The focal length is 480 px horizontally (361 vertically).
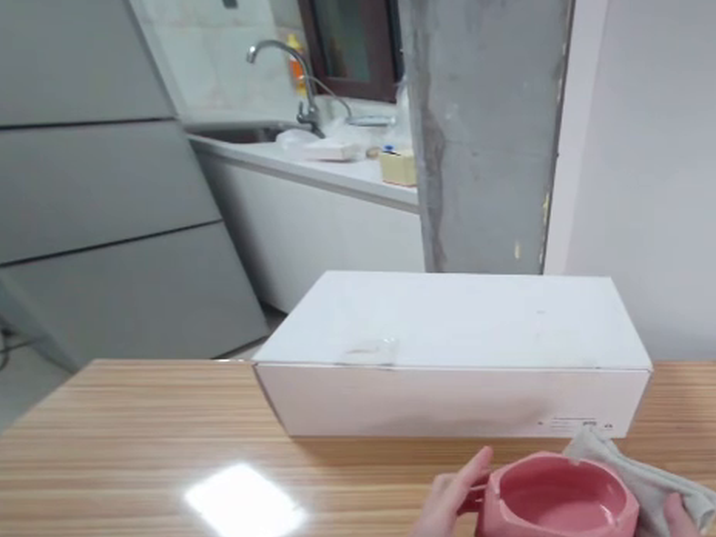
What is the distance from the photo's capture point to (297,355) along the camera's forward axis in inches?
17.45

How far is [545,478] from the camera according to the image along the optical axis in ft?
1.019

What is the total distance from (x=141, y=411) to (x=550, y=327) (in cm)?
44.7

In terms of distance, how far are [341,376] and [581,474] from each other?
22.9 cm

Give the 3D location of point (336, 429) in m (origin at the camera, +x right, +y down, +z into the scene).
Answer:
(-0.024, 0.208, 0.475)

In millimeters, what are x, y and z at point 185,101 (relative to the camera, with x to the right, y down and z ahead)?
(-667, -909, 2733)

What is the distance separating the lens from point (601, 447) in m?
0.304

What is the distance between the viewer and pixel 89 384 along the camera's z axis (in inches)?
25.30

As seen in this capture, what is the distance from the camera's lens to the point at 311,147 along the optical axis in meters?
1.369

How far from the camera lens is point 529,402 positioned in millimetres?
399

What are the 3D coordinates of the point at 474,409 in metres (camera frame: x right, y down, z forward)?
(0.101, 0.170, 0.418)

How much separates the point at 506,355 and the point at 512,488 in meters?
0.149

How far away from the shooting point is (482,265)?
0.833 metres

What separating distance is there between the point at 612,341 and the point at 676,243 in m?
0.289

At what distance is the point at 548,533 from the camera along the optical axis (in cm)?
23.2

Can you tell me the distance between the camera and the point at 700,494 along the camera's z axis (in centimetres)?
24.4
